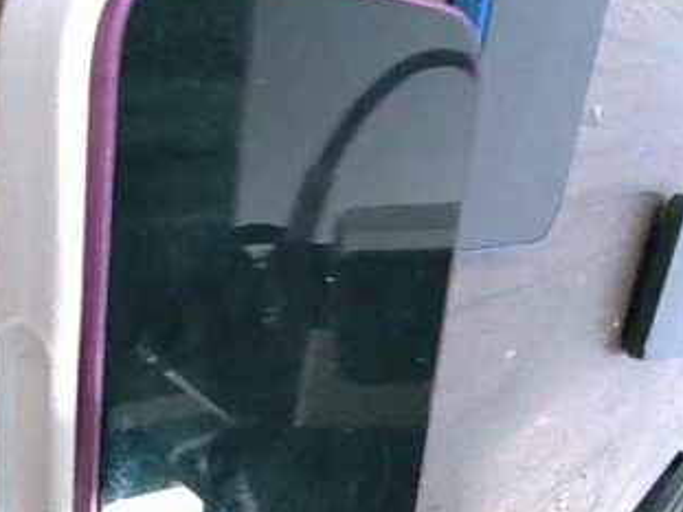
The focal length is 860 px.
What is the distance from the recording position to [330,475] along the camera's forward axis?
12.5cm

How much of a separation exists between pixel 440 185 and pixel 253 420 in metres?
0.05

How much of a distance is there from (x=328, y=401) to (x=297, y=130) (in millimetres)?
39

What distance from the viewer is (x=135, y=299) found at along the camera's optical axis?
0.279ft

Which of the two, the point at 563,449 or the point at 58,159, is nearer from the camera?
the point at 58,159

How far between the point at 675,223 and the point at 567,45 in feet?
0.61

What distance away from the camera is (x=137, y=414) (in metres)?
0.09

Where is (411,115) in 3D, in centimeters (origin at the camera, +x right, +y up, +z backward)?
(0.9, 1.9, -12.2)

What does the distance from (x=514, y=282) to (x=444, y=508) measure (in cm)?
6.5

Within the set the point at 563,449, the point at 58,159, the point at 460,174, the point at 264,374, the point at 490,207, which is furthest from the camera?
the point at 563,449

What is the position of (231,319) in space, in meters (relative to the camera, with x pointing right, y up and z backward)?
(-0.013, -0.007, -0.098)

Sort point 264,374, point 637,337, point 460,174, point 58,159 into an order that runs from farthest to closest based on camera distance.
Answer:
point 637,337, point 460,174, point 264,374, point 58,159

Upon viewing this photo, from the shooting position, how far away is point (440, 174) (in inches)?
5.17

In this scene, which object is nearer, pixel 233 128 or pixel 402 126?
pixel 233 128

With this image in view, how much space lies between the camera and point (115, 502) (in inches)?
3.50

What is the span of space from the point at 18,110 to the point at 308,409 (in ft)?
0.18

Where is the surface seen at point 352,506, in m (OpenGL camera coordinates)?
(0.002, -0.039, -0.132)

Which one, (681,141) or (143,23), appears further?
(681,141)

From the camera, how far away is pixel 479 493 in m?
0.26

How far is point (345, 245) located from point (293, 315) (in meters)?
0.01

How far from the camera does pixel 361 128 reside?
11.3 cm

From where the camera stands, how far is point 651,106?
1.092ft

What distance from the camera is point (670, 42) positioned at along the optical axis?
0.34m
